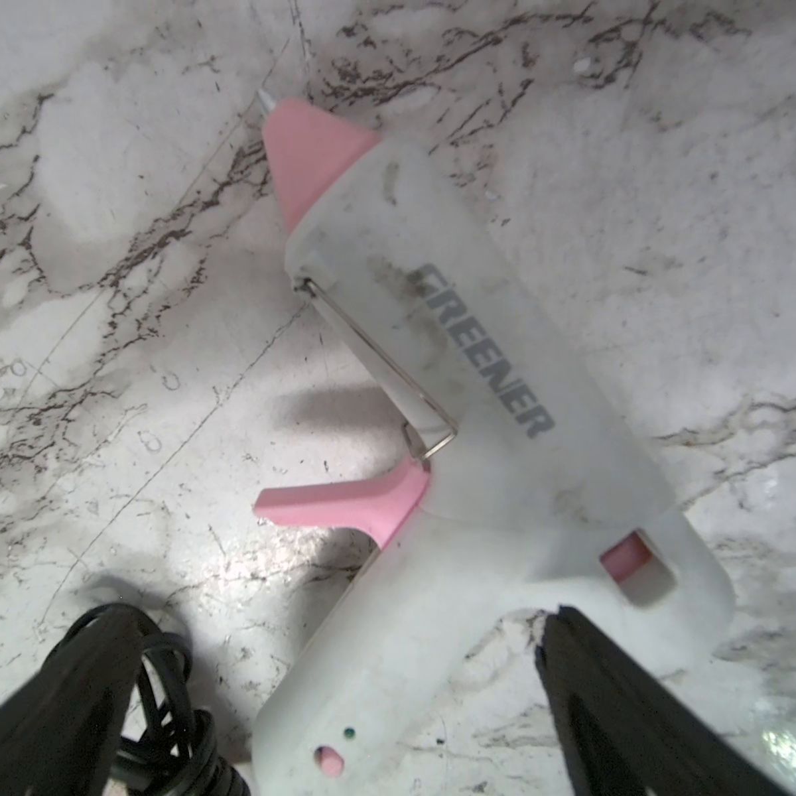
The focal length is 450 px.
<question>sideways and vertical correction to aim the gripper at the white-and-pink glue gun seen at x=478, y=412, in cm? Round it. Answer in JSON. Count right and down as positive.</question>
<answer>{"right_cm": 3, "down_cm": -4}</answer>
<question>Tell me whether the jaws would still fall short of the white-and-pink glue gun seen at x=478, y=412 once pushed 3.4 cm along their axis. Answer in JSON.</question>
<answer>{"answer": false}</answer>
